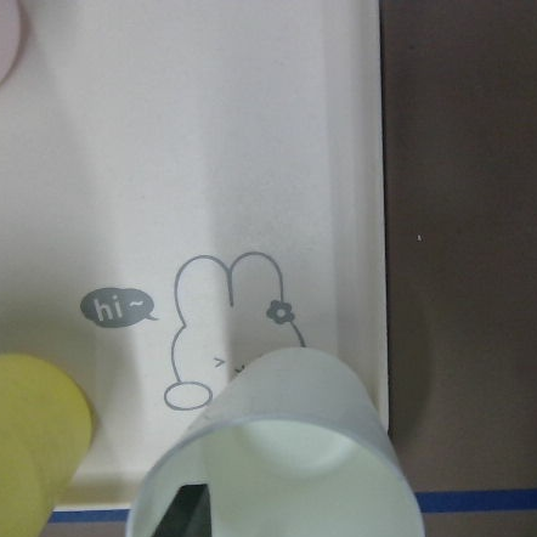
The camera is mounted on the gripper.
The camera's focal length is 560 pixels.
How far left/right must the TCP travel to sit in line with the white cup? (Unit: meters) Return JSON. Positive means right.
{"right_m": -0.033}
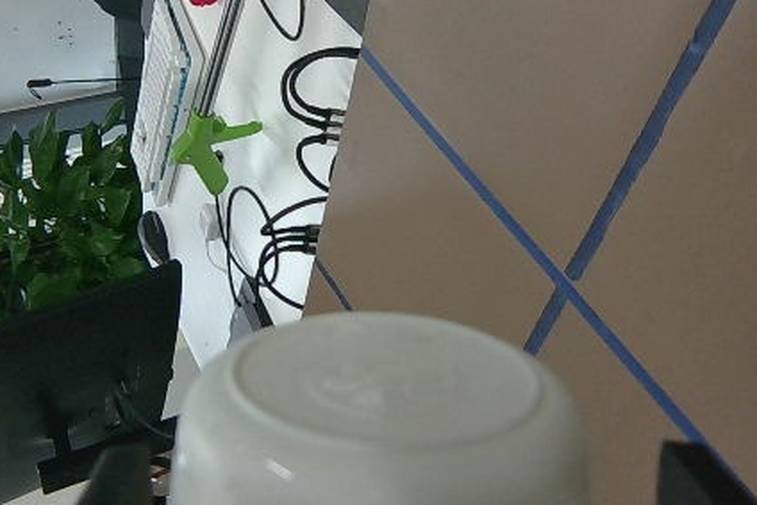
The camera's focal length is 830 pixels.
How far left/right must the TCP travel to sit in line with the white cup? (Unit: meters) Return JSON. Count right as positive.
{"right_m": -0.008}
